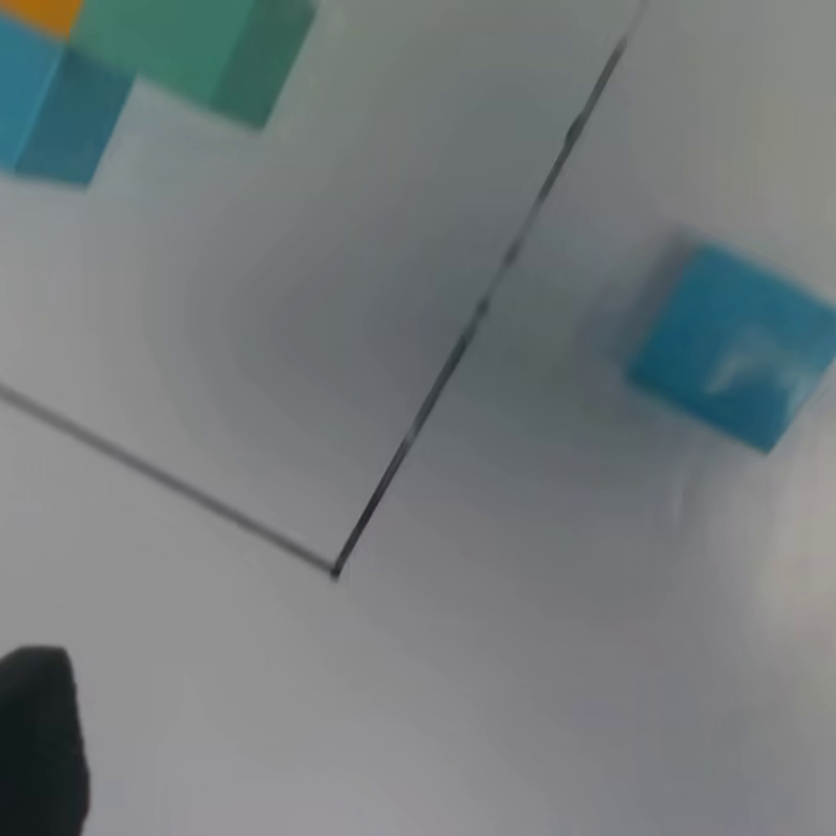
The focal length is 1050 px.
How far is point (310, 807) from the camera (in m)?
0.322
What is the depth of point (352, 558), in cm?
30.8
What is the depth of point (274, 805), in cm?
32.3
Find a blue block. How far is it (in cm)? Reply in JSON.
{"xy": [742, 345], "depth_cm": 25.3}
